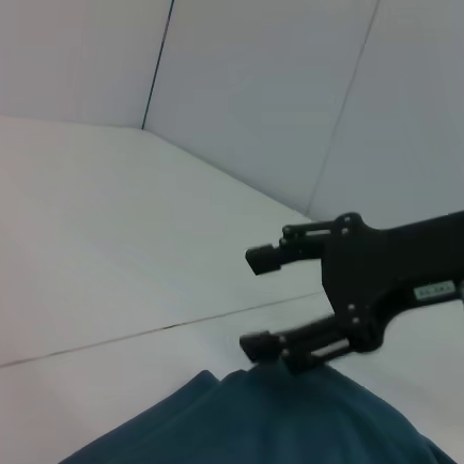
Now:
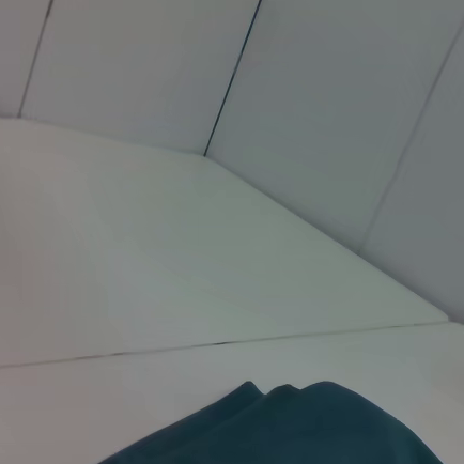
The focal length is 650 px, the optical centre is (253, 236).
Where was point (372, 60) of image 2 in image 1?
[302, 17]
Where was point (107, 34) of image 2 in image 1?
[21, 12]
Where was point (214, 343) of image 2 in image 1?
[163, 332]
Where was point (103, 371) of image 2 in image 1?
[45, 379]
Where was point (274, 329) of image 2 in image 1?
[225, 308]
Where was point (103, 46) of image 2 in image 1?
[18, 25]
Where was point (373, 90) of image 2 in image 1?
[306, 48]
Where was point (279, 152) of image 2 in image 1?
[218, 120]
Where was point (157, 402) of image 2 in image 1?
[106, 404]
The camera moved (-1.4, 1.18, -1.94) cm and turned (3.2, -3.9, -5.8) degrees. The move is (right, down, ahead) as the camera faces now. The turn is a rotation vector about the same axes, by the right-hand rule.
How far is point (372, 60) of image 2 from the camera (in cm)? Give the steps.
Same point in image 1: (302, 17)
Lens distortion: small
Without the rotation = (302, 17) rotated by (-3.2, 3.9, 5.8) degrees = (365, 63)
Disparity in x = 365 - 372 = -7 px, too small to triangulate
Depth ~ 105.6 cm
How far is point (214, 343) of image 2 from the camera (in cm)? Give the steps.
Same point in image 1: (163, 332)
Lens distortion: small
Without the rotation = (163, 332) rotated by (-3.2, 3.9, 5.8) degrees = (196, 361)
Disparity in x = 196 - 214 = -18 px
Pixels from centre = 196 - 253 = -57 px
Depth = (focal length * move right - pixels from centre * move ahead) / disparity = (650 * (-1.4) - (-57) * (-1.94)) / (-18) = (-910 - 110.58) / (-18) = -1020.58 / (-18) = 56.7 cm
